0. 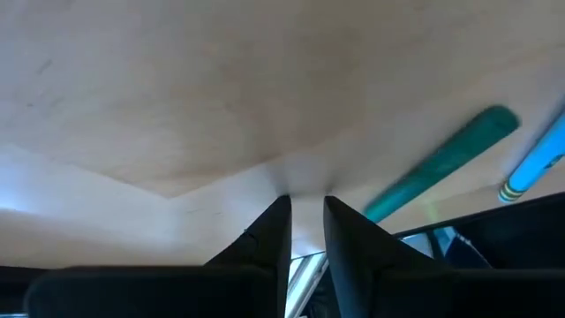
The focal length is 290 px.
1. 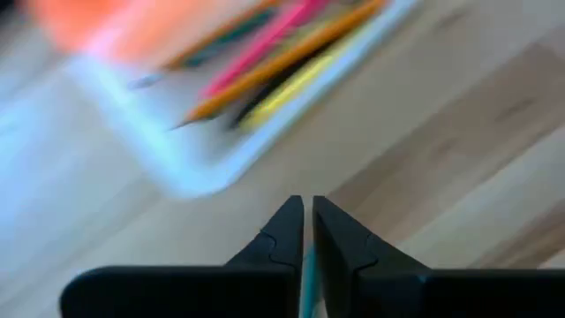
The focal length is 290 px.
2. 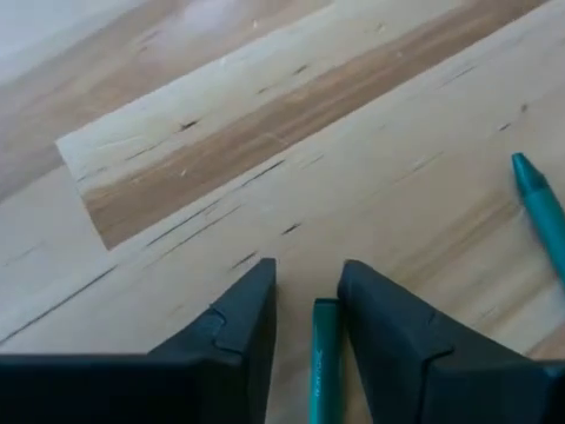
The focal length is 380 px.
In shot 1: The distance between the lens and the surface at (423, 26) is 17.9 cm.
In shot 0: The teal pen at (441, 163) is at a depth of 10.0 cm.
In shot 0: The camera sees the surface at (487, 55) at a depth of 5.9 cm.
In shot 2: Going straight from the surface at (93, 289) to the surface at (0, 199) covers 3.6 cm.
